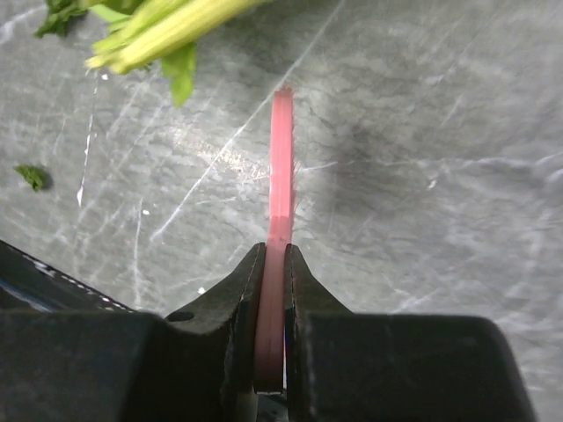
Q: Between the spot at 206,61 and the spot at 287,136, what's the distance in inches?
A: 7.9 inches
Q: Guess how far the spot at 508,67 is from the lens. (in inches)
A: Roughly 10.1 inches from the viewpoint.
Q: What's the depth to the spot at 155,304 in inches?
A: Close to 16.3 inches.
Q: Measure the spot at 76,48 to the spot at 508,67, straight line. (in inches)
A: Roughly 15.4 inches in a straight line.
Q: Tell me which of the spot at 308,194 and the spot at 60,389 sits nearer to the lens.
A: the spot at 60,389
Q: What is the range offset of the spot at 76,48 behind the spot at 287,136 in inches?
A: About 7.3 inches.
